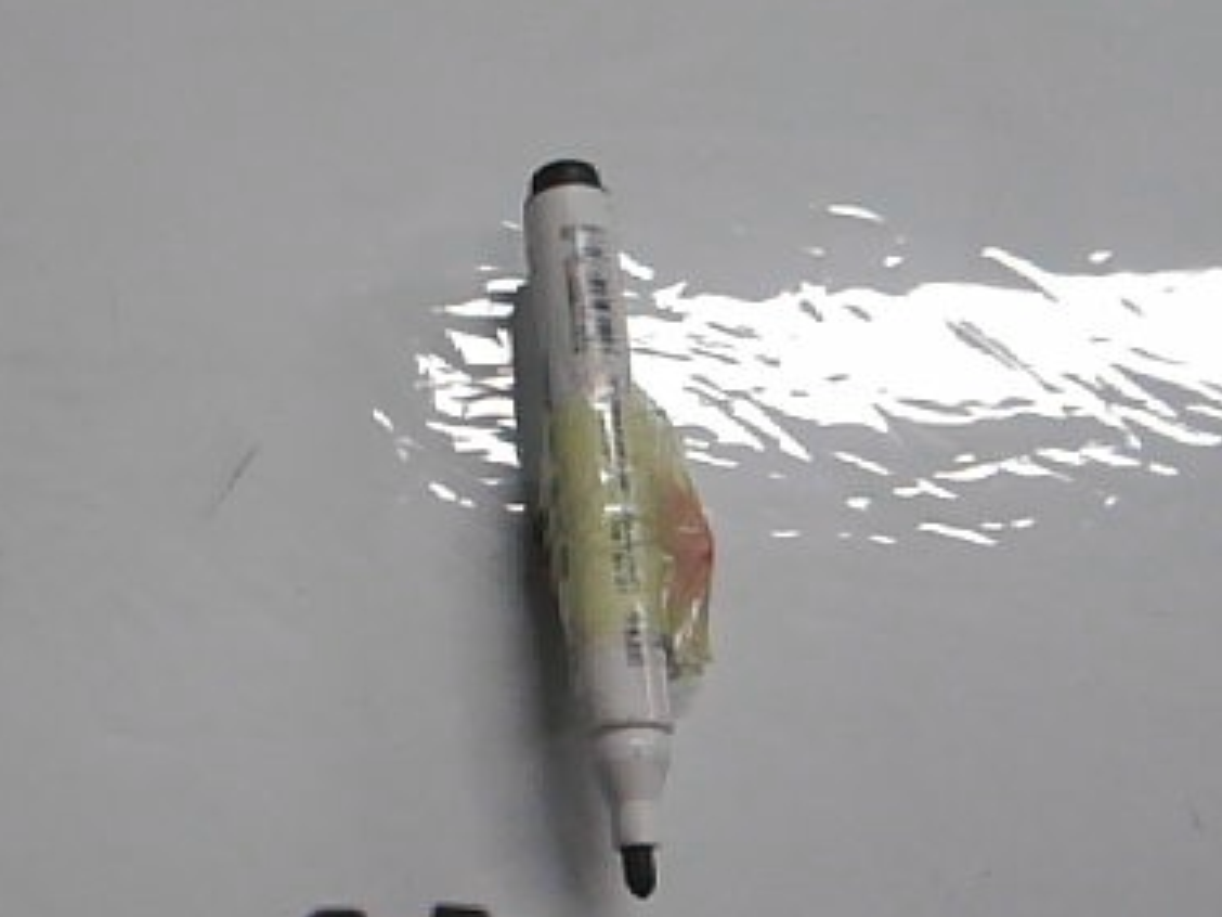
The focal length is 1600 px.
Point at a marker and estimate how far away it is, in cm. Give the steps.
Pixel: (570, 317)
Edge pixels: (545, 166), (647, 894)
Size in the image = √((647 - 545)² + (894 - 166)²) = 735 px
Physical size ≈ 12.6 cm
Distance = focal length × physical size / size in the image = 1600 × 12.6 / 735 = 27.4 cm
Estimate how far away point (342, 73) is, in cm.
32.6
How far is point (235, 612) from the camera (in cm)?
28.4
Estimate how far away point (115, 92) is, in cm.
32.4
